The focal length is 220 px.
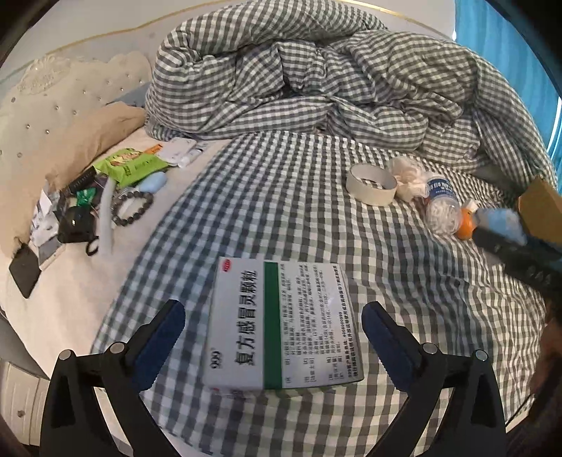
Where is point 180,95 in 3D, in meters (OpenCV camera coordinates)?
(-0.174, -0.272, 0.314)

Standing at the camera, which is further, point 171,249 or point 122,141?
point 122,141

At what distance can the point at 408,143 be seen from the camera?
0.40 m

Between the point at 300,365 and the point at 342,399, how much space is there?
0.10 meters

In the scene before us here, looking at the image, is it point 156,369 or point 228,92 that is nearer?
point 156,369

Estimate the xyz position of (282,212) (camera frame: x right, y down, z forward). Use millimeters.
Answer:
(12, -36, 284)

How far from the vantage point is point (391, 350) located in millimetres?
69

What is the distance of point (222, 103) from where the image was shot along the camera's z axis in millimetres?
395

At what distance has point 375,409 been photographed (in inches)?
5.01

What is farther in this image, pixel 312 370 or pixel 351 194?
pixel 351 194

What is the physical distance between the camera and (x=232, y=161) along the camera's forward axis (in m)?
0.37

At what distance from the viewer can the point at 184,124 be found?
385 millimetres

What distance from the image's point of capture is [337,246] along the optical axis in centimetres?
25.2

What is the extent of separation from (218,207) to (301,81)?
375 millimetres

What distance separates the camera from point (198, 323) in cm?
18.4

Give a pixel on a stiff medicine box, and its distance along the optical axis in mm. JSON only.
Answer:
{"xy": [281, 323], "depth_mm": 101}

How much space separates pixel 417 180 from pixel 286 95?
1.226 ft

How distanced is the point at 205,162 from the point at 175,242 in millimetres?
214
